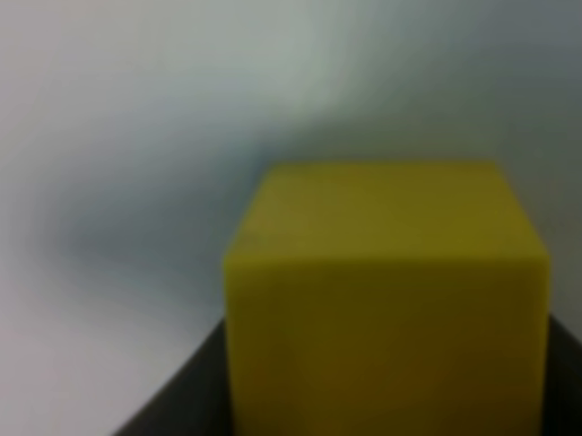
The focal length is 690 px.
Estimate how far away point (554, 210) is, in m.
0.121
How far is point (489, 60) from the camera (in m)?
0.114
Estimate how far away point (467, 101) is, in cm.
11.7
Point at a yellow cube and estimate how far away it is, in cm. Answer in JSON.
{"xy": [384, 301], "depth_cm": 9.1}
